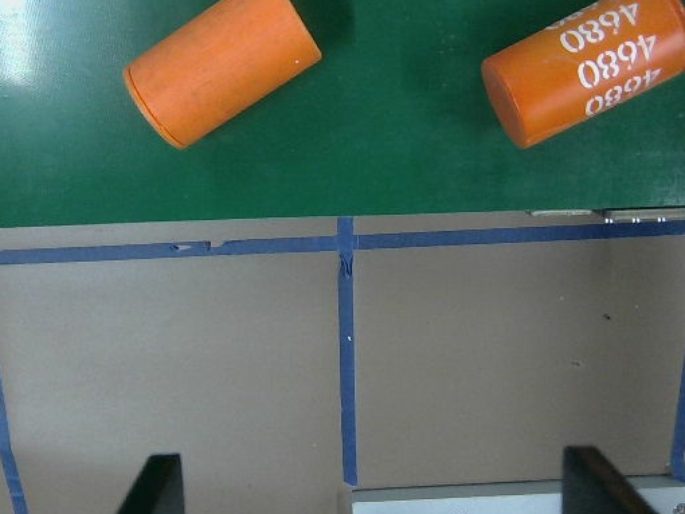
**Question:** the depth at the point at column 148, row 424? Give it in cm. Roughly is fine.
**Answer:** 44

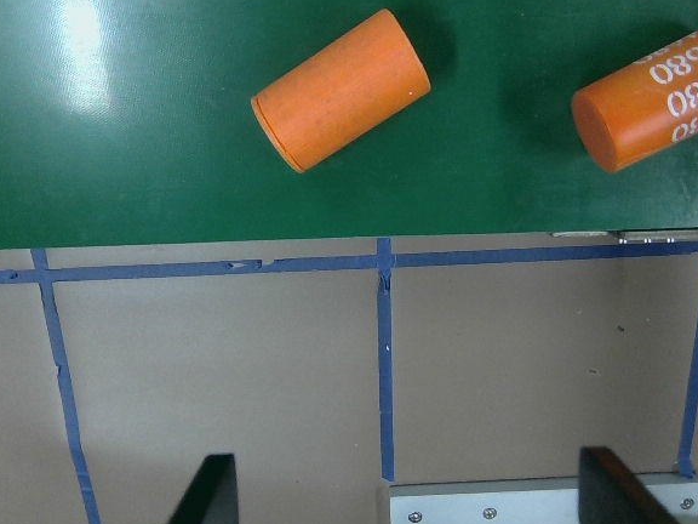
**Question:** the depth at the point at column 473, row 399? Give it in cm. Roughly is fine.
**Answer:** 43

